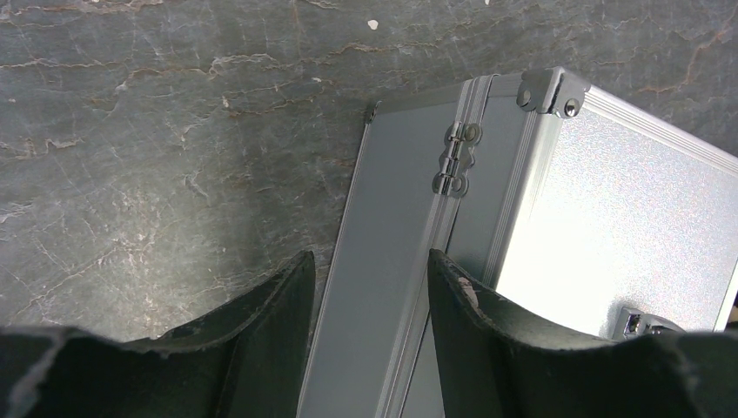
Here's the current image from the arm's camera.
From the camera, how far is the spot at pixel 366,19 (mm)?
=> The range from the camera to the spot at pixel 366,19 is 251 mm.
The spot at pixel 31,263: less than 84 mm from camera? Return a boolean.
=> False
In this image, is the spot at pixel 347,286 over 100 mm away from the camera? Return a boolean.
=> True
Estimate the distance between the camera and the spot at pixel 612,161. I need it in mm.
=> The spot at pixel 612,161 appears at a camera distance of 136 mm.
Compared with the spot at pixel 197,62, is the spot at pixel 573,64 closer to the camera? Return a boolean.
=> False
How far would I have to move to get from the spot at pixel 573,64 to the spot at pixel 31,263 in a straight line (mm)?
=> The distance from the spot at pixel 573,64 to the spot at pixel 31,263 is 414 mm.
What's the range from the camera to the spot at pixel 529,144 (mm)?
=> The camera is separated from the spot at pixel 529,144 by 124 mm.
What's the 3D distance the spot at pixel 347,286 to the spot at pixel 197,62 (mm)?
=> The real-world distance between the spot at pixel 347,286 and the spot at pixel 197,62 is approximately 159 mm.
